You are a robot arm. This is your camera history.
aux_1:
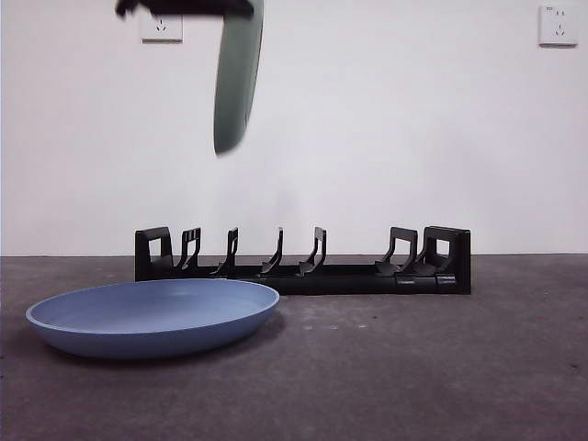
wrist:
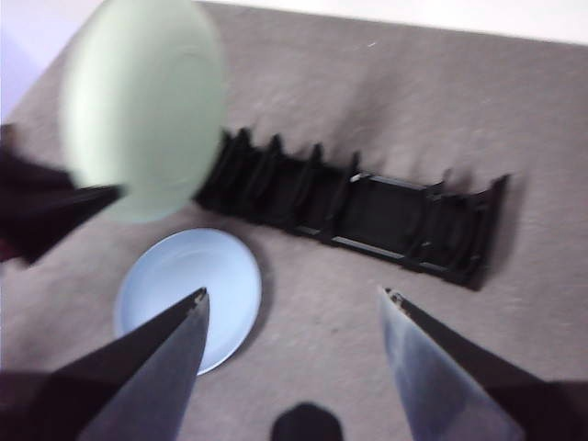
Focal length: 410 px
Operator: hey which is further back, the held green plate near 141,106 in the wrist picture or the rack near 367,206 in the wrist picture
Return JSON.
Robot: {"estimate": "rack"}
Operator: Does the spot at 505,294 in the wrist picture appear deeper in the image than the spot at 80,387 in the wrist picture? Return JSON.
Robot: {"estimate": true}
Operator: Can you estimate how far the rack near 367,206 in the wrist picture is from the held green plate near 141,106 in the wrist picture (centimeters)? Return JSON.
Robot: {"estimate_cm": 32.1}
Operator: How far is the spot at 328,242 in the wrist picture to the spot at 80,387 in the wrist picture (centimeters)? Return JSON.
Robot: {"estimate_cm": 48.8}
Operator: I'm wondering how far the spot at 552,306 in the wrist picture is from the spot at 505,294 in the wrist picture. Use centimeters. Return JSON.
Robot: {"estimate_cm": 4.9}
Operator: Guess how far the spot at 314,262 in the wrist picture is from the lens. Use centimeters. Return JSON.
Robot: {"estimate_cm": 55.2}
